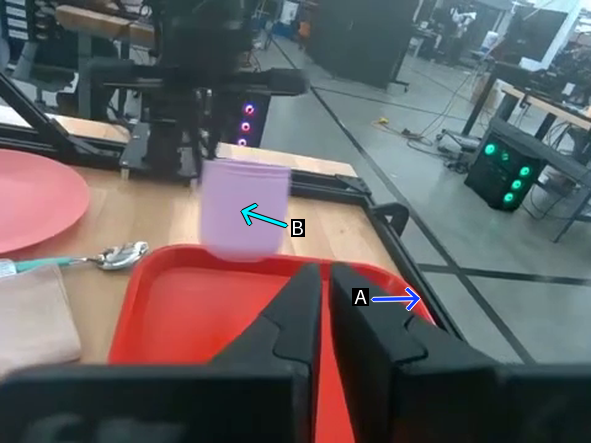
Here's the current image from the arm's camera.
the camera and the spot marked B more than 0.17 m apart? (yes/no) Yes.
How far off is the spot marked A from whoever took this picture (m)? ~0.52 m.
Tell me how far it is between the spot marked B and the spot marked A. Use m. ~0.28 m.
